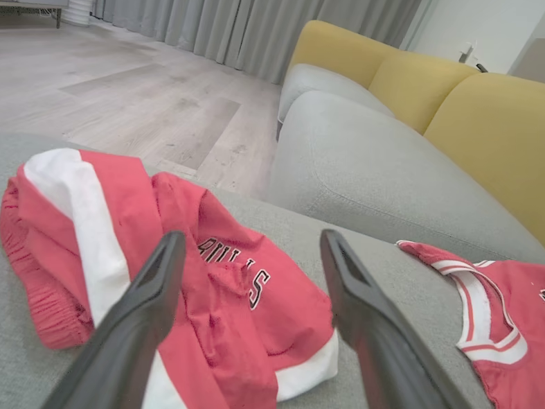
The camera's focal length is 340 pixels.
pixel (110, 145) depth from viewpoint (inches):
45.1
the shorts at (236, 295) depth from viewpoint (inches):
8.0
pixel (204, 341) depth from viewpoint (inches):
6.7
